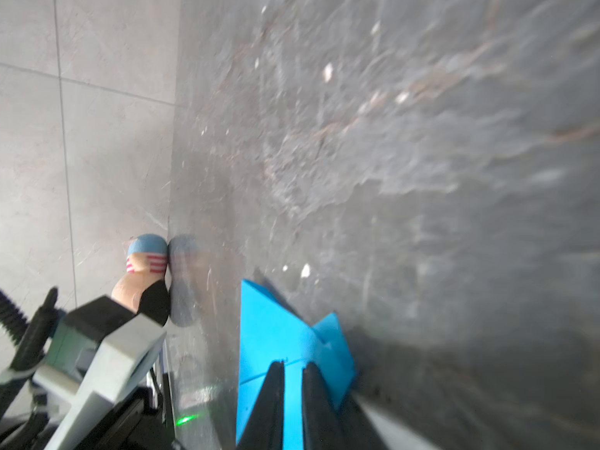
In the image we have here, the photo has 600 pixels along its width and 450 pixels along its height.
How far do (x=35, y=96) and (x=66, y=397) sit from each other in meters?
0.53

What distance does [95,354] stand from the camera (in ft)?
0.42

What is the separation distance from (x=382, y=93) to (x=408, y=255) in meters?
0.04

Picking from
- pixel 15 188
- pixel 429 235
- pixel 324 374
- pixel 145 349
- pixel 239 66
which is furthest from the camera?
pixel 15 188

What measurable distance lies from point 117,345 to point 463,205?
0.16 metres

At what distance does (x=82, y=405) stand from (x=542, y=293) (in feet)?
0.62

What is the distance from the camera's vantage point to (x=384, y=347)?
0.07m

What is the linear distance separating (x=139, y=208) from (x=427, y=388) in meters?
0.65

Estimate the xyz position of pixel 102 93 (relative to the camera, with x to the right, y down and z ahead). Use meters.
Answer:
(-0.366, -0.228, 0.473)

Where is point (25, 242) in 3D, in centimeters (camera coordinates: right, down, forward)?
(-54.0, 3.2, 49.7)

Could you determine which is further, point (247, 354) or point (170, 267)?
point (170, 267)

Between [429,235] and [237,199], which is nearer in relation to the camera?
[429,235]

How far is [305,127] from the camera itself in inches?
4.14

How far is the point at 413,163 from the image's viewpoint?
65 mm

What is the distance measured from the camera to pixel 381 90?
7.3 cm

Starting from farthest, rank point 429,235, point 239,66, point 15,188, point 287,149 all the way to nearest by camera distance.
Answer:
point 15,188 → point 239,66 → point 287,149 → point 429,235

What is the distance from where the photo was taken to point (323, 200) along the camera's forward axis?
0.09 metres

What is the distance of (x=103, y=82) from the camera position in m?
0.47

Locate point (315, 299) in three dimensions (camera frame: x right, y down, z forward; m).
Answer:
(0.006, 0.026, 0.098)

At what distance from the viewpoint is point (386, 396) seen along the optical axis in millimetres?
71

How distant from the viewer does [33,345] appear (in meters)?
0.13

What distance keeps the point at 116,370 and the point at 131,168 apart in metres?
0.52

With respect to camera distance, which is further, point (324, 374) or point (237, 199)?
point (237, 199)
